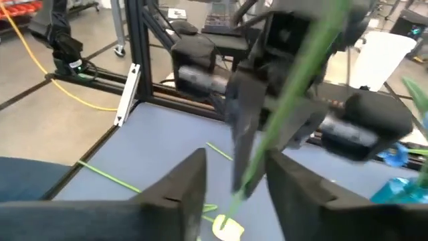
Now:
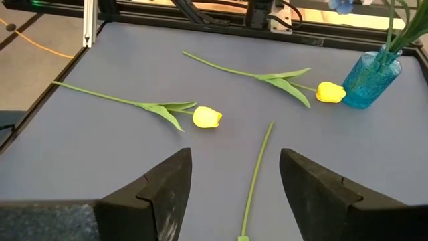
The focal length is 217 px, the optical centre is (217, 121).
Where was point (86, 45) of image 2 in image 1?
[117, 124]
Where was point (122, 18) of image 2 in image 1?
[154, 100]
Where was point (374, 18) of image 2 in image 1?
hidden
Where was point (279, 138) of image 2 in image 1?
out of view
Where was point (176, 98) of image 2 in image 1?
hidden
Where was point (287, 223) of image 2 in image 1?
out of view
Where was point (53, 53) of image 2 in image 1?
[79, 101]
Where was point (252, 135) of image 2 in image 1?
out of view
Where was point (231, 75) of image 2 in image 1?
hidden
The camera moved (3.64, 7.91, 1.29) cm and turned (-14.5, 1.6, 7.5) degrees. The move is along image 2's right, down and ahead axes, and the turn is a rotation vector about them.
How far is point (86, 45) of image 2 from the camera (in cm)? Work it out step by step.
In image 1: (117, 124)
Lens distortion: small
Without the rotation = (117, 124) rotated by (14.5, -1.6, -7.5) degrees = (105, 82)
Disparity in y = 82 - 45 = 37 px
Pixels from centre = 82 - 121 = -39 px
Depth = (focal length * move down - pixels from centre * move ahead) / disparity = (217 * 7.91 - (-39) * 1.29) / 37 = (1716.47 - (-50.31)) / 37 = 1766.78 / 37 = 47.8 cm
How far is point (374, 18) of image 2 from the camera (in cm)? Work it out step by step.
In image 1: hidden, so can't triangulate
Depth ≈ 57.9 cm
